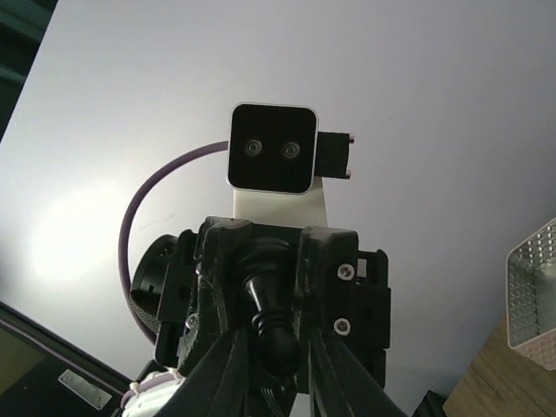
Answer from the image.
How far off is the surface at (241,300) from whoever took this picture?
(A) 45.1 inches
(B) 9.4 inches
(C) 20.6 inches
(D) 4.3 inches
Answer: D
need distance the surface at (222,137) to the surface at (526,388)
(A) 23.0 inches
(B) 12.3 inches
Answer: A
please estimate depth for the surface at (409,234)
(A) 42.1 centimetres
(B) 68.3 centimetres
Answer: B
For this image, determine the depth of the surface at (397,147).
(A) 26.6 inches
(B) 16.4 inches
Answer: A
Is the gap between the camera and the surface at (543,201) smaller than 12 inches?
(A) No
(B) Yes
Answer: A
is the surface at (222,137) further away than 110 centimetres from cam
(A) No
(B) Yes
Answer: A
